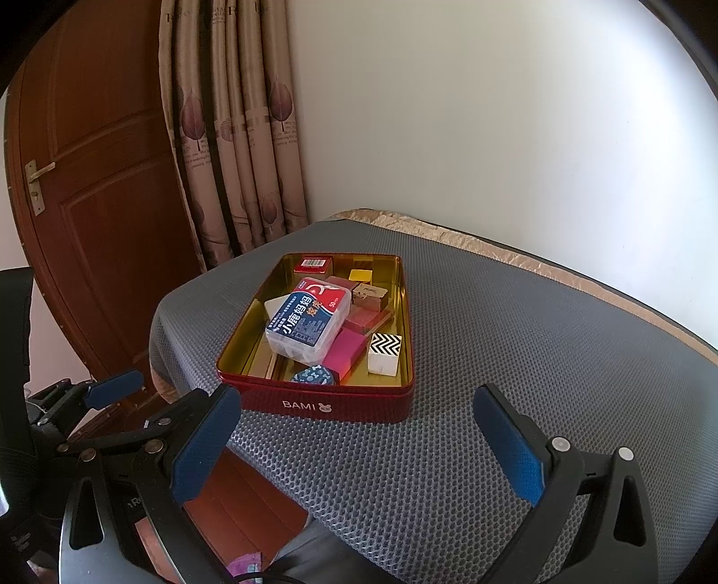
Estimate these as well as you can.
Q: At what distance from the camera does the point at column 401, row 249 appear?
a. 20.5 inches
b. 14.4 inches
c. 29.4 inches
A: a
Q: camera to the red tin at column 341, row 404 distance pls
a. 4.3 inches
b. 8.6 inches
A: b
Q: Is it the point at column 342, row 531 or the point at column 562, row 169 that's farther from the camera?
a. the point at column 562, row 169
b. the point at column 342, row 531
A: a
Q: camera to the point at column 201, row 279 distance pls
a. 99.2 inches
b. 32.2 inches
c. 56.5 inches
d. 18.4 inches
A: d
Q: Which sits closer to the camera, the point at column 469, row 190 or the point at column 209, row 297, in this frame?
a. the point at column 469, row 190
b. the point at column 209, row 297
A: b
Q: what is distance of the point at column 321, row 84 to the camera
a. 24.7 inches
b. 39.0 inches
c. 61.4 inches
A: a
